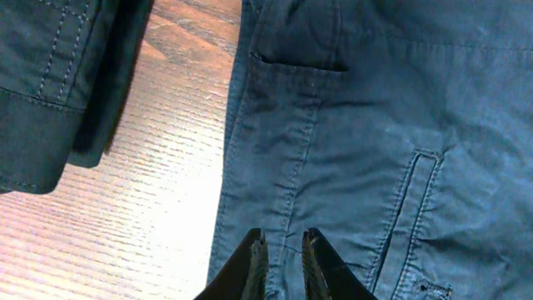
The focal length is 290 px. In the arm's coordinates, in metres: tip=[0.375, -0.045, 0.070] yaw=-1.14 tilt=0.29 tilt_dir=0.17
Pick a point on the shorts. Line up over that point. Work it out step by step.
Shorts: pixel (398, 114)
Spot straight below the gripper: (274, 177)
Gap right in the picture ≈ 0.071 m
Gap up in the picture ≈ 0.037 m
Picture right, in the arm's axes = (cos(yaw), sin(yaw)) = (cos(-1.14), sin(-1.14)) = (0.418, -0.909)
Picture up, in the arm's axes = (-sin(yaw), cos(yaw)) = (0.909, 0.418)
Move = gap right × picture right + gap up × picture up = 0.071 × (0.418, -0.909) + 0.037 × (0.909, 0.418) = (0.063, -0.049) m
Goal = tip + move = (0.375, -0.045) + (0.063, -0.049) = (0.438, -0.094) m
Length of the move = √(0.063² + (-0.049)²) = 0.080 m
Lined up already (within 0.02 m)? 0.080 ≥ 0.02, so no
